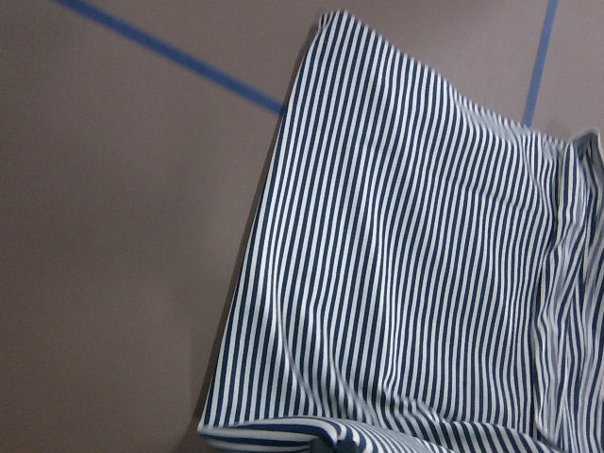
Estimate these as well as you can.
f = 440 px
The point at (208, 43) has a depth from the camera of 33.4 cm.
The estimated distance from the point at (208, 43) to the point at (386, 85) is 14.4 cm.
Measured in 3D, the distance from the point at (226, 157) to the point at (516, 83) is 28.4 cm.
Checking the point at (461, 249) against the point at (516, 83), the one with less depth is the point at (461, 249).
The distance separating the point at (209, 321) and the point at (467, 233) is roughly 21.5 cm.
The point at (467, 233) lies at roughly 35.8 cm from the camera.
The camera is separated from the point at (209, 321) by 28.6 cm.
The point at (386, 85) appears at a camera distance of 35.7 cm.
